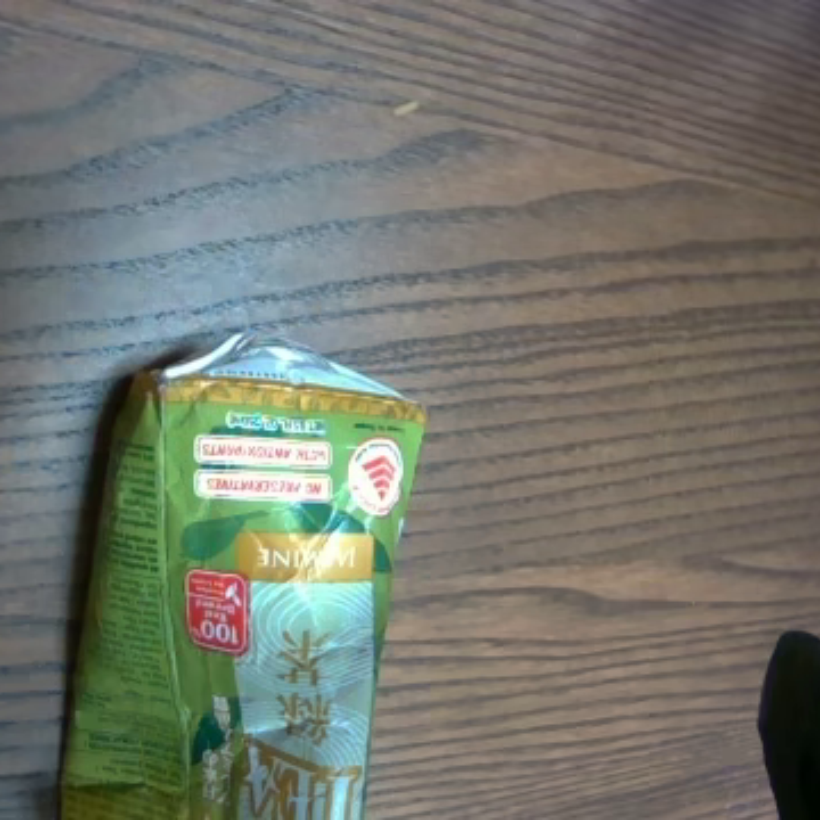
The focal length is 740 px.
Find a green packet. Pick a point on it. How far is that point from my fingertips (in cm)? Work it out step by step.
Where the fingertips would meet: pixel (354, 673), depth: about 9.5 cm
Green packet: pixel (263, 458), depth: about 13.1 cm
Ahead = object depth - fingertip depth = 13.1 - 9.5 = 3.6 cm
Right of the fingertips: about -1.6 cm
Down from the fingertips: about -2.5 cm
Total distance = sqrt(ahead^2 + right^2 + down^2) = sqrt(3.6^2 + (-1.6)^2 + (-2.5)^2) = 4.7 cm
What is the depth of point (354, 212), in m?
0.185
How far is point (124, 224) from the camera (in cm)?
16.2
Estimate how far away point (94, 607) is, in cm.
14.6
